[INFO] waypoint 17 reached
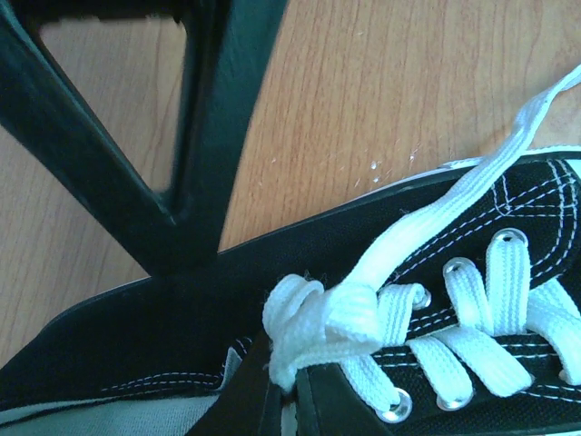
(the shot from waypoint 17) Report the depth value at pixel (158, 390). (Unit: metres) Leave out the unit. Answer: 0.117
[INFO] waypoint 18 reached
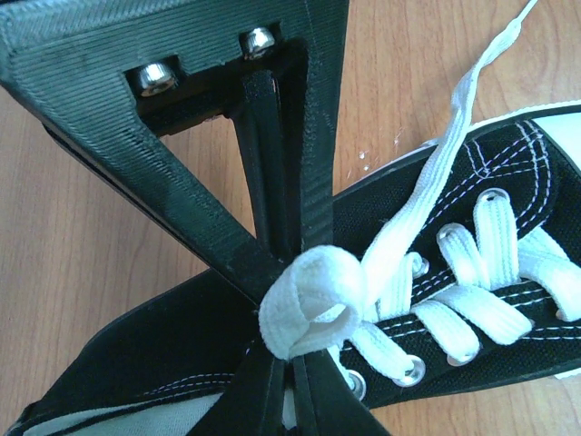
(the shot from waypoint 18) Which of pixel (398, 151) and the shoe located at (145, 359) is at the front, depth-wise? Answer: shoe located at (145, 359)
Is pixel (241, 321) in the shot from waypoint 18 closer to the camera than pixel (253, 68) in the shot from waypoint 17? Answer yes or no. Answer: No.
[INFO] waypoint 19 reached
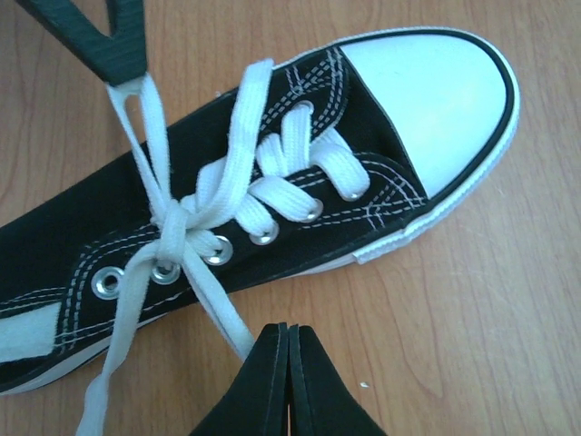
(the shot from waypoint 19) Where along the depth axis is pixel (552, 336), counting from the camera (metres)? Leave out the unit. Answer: 0.139
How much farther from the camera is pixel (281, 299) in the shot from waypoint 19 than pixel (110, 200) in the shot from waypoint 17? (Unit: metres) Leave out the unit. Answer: 0.084
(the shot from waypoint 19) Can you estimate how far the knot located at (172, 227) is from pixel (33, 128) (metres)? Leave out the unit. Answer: 0.142
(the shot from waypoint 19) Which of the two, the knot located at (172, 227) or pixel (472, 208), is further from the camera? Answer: pixel (472, 208)
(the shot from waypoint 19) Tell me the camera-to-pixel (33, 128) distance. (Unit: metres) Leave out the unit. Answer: 0.189
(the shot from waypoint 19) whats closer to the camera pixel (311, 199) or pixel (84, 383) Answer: pixel (311, 199)
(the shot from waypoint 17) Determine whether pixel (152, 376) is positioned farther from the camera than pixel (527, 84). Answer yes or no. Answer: No.
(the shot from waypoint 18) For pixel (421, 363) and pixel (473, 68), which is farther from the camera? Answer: pixel (473, 68)
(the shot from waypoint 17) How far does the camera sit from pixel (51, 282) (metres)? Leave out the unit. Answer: 0.169
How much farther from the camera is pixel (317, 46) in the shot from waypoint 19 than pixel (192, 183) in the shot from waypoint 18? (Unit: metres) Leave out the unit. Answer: 0.111
